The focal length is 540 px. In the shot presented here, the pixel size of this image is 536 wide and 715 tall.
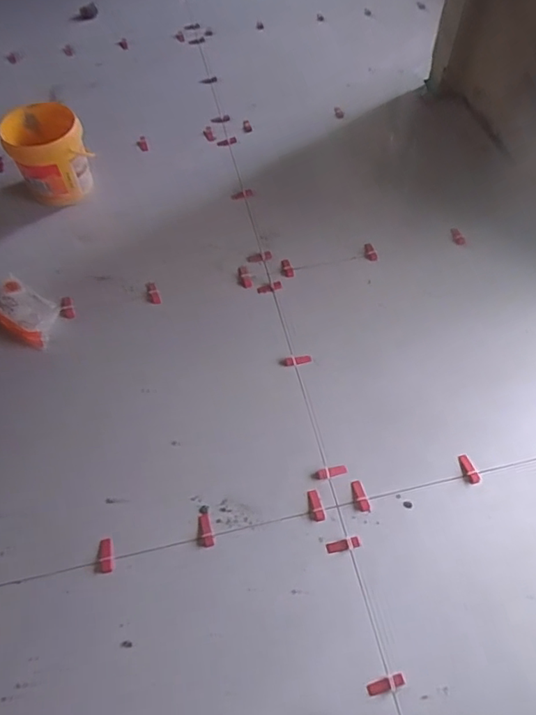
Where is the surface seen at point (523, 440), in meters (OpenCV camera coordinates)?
(0.656, 0.213, 1.368)

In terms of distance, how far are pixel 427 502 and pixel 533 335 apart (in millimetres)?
618

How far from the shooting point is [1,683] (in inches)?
42.78

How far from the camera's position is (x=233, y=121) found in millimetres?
2079

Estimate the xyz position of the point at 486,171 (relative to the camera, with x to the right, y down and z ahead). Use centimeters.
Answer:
(79.4, -67.5, 193.8)

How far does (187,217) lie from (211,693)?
1359 millimetres

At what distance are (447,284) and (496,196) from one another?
42.9cm

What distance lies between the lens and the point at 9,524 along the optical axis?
49.54 inches

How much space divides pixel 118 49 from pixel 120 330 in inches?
55.98

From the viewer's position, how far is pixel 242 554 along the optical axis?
1.228 m

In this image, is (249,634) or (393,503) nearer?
(249,634)

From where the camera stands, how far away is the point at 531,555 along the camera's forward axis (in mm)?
1205

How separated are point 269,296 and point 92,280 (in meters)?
0.534

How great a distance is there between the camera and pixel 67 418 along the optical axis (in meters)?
1.430

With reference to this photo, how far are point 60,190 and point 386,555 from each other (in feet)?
4.851

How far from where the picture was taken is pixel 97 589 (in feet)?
3.927

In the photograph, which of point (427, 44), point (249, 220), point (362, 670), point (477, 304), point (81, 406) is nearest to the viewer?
point (362, 670)

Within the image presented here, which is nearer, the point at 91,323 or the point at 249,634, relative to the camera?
the point at 249,634

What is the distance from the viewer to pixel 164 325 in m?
1.569

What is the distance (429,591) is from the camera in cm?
117.2

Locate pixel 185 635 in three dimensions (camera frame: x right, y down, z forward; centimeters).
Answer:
(-17.6, 59.4, 114.8)

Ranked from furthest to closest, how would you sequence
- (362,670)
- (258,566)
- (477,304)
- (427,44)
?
1. (427,44)
2. (477,304)
3. (258,566)
4. (362,670)

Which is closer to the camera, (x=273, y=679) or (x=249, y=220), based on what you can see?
(x=273, y=679)
